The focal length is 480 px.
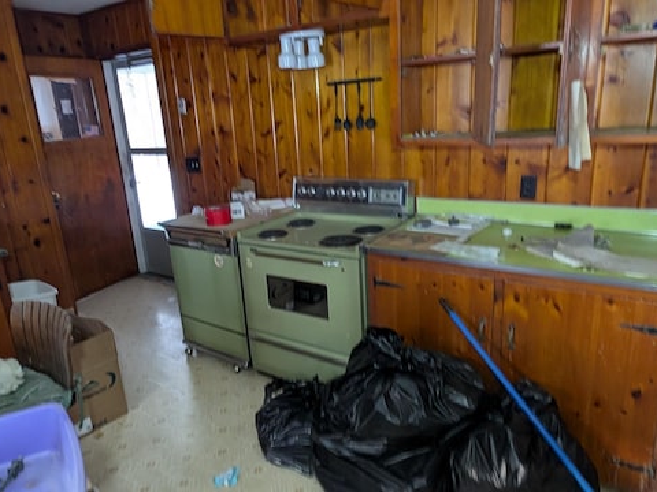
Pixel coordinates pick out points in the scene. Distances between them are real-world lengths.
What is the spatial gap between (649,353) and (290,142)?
6.98ft

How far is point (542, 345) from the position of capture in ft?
6.22

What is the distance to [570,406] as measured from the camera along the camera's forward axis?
1.90 meters

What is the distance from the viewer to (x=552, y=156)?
7.35 ft

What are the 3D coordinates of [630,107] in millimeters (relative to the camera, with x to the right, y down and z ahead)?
(1249, -577, 2081)

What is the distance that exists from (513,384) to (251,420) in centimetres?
127

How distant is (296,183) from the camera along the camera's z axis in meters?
3.04

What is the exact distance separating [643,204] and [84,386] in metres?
2.65

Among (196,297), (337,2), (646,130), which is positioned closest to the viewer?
(646,130)

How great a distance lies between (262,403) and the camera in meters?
2.57

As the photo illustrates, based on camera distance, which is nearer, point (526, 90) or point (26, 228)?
point (526, 90)

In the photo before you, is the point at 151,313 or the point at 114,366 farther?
the point at 151,313

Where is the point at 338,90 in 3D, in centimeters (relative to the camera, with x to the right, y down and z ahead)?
(5, -88, 275)

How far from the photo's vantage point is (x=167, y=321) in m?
3.62

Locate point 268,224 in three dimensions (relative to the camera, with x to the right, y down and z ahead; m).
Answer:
(-0.35, -0.12, 2.82)

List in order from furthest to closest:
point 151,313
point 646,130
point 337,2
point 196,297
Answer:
point 151,313
point 196,297
point 337,2
point 646,130

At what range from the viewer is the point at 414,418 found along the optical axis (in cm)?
170

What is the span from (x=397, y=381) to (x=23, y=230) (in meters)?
2.75

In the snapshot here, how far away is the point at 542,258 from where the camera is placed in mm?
1905

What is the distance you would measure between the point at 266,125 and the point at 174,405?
177cm

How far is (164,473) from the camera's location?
2.10 meters

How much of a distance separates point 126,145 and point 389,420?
360 centimetres

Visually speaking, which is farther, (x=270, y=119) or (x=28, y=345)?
(x=270, y=119)
